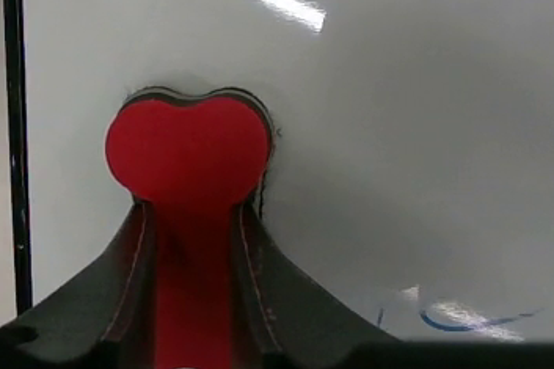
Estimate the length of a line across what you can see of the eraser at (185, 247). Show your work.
Real span ≈ 7.0 cm
Edge pixels: (183, 367), (189, 97)
Apparent span = √((189 - 183)² + (367 - 97)²) = 270 px
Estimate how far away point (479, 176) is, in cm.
14.4
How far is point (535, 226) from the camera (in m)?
0.143
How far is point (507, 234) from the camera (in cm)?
14.6
